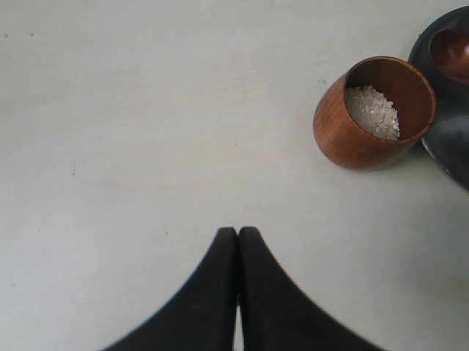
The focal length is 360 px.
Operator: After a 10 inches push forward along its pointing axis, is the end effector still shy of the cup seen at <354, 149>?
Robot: no
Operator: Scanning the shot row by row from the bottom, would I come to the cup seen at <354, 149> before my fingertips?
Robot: no
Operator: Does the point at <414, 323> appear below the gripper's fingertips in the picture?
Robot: yes
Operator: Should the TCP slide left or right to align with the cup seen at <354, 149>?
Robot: right
